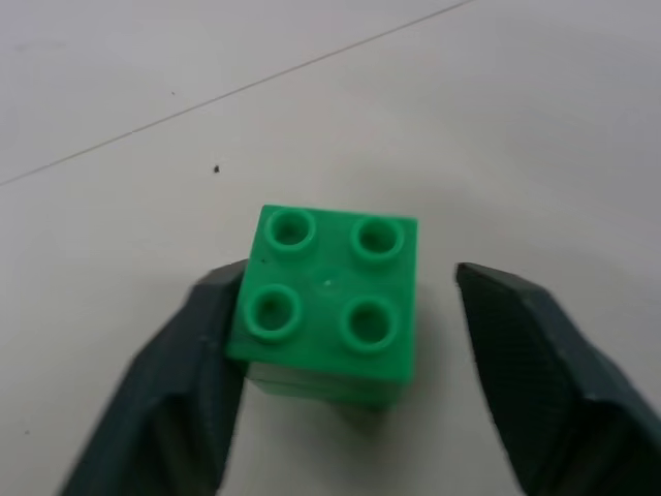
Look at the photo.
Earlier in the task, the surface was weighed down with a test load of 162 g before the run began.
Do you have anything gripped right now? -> No firm grip is visible: the jaws are open around a green brick, with a clear gap on the right side, though the left jaw may be touching it.
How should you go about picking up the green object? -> Centre your jaws on it and close them gently on its flat opposite sides, so it doesn't get pushed or twisted.
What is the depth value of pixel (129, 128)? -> Relative to the camera, pixel (129, 128) sits at a depth of 16.9 cm.
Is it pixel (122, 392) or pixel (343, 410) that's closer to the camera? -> When pixel (122, 392) and pixel (343, 410) are compared by distance to the camera, the closer is pixel (122, 392).
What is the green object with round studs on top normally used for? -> It looks like a toy building brick, which is normally snapped together with other bricks to build things.
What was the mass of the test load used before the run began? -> The test load was 162 g.
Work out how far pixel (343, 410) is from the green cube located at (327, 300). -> The green cube located at (327, 300) lies at a distance from pixel (343, 410) of about 3.5 cm.
